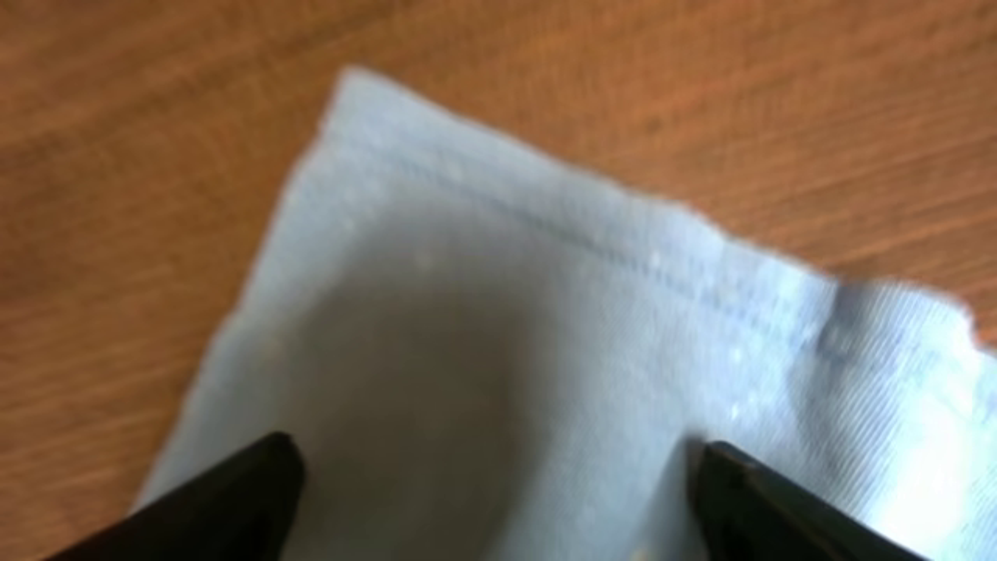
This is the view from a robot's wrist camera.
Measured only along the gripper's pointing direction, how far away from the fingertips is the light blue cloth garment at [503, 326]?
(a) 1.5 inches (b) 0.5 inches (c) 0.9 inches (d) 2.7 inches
c
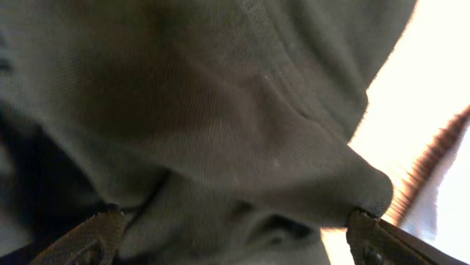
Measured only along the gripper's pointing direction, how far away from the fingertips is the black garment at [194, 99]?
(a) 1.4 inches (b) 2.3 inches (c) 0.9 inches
c
